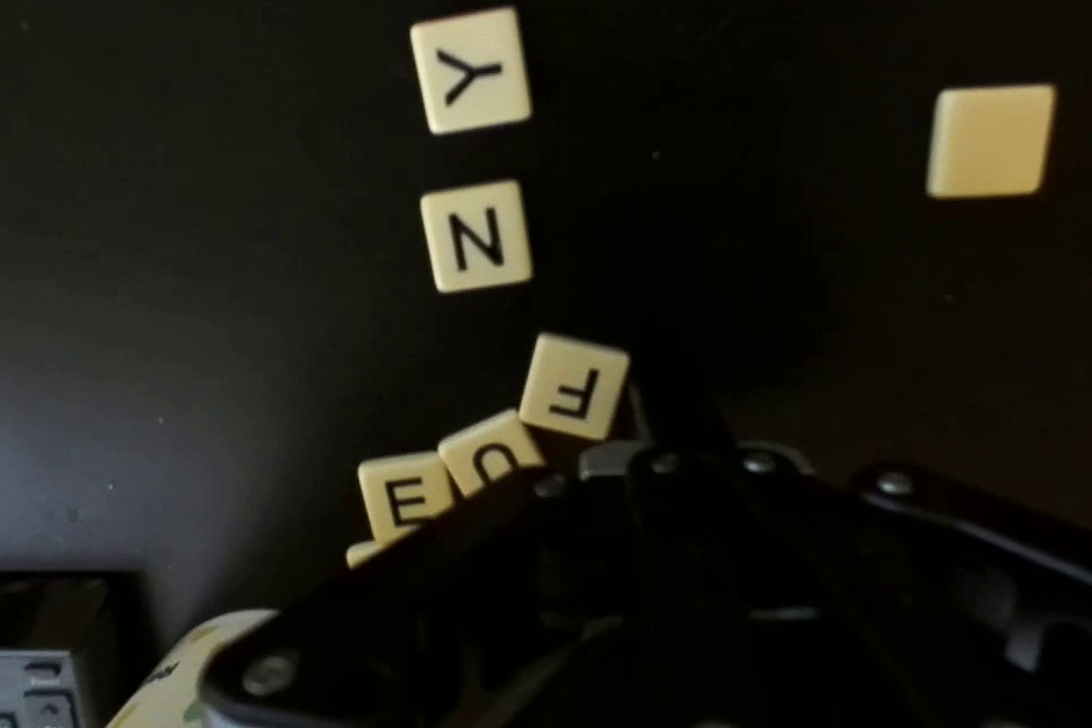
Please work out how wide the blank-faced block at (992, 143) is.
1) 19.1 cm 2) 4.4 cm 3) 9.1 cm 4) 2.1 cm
4

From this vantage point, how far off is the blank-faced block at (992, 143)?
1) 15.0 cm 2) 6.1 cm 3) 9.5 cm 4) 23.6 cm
1

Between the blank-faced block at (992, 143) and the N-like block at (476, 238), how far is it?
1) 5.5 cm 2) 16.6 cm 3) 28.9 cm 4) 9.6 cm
4

